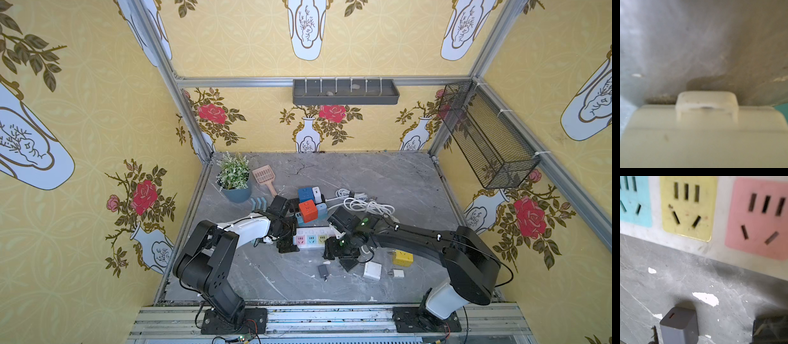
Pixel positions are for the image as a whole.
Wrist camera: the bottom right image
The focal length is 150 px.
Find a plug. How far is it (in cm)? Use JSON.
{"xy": [679, 334], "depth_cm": 13.3}
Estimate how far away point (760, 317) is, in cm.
12.9
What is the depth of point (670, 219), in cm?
8.7
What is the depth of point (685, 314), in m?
0.148
